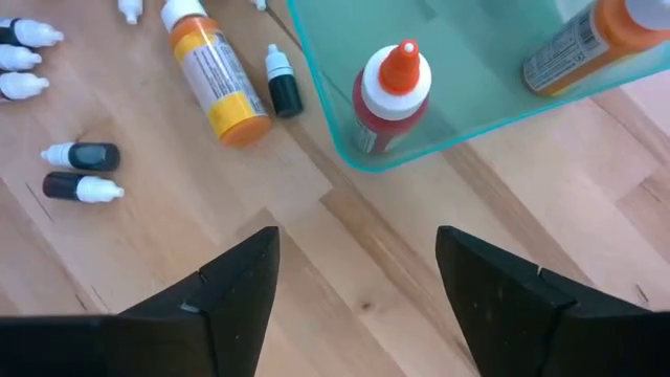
The camera defines the axes x right, y down, z forward. What's the position of the orange bottle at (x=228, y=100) relative to it in inches?
=> (-2.4, -2.0, 7.9)
